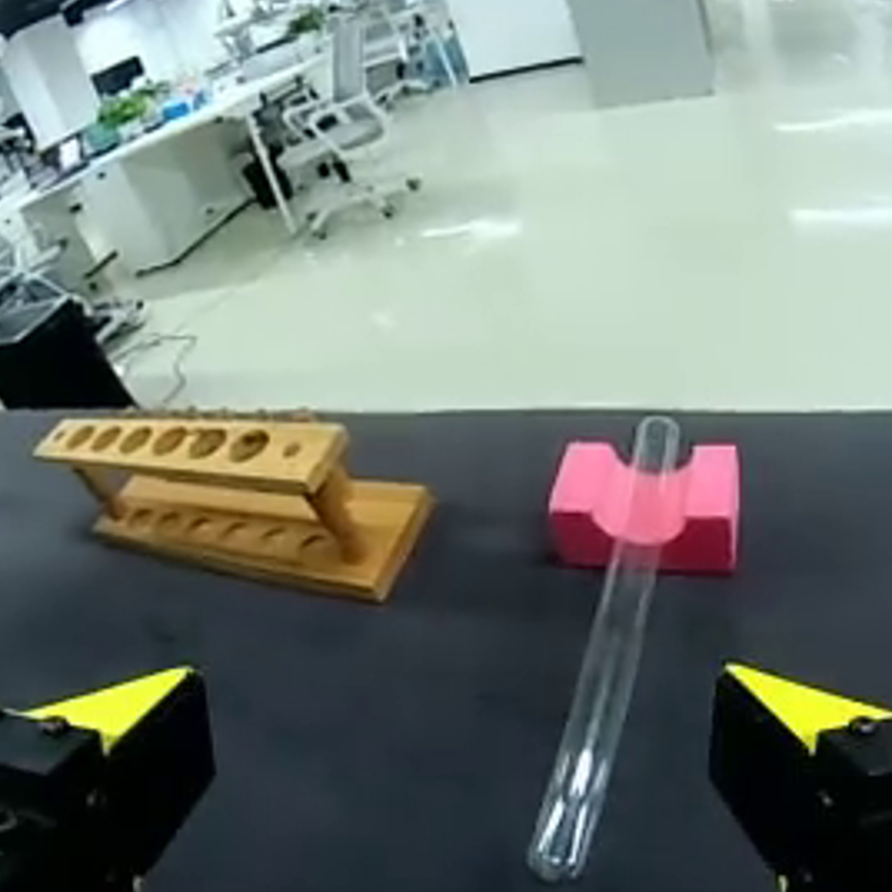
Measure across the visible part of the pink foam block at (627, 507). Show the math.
Actual size ≈ 7.8 cm
Edges: (550, 505), (736, 510)
Apparent size = sqrt((736 - 550)^2 + (510 - 505)^2) = 186 px
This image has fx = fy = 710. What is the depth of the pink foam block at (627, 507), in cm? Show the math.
Depth = focal length * actual size / apparent size = 710 * 7.8 / 186 = 29.8 cm
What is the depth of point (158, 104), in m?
3.794
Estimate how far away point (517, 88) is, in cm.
451.5
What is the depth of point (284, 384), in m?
2.203
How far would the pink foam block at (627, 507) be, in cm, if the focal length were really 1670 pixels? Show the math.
Depth = focal length * actual size / apparent size = 1670 * 7.8 / 186 = 70.0 cm
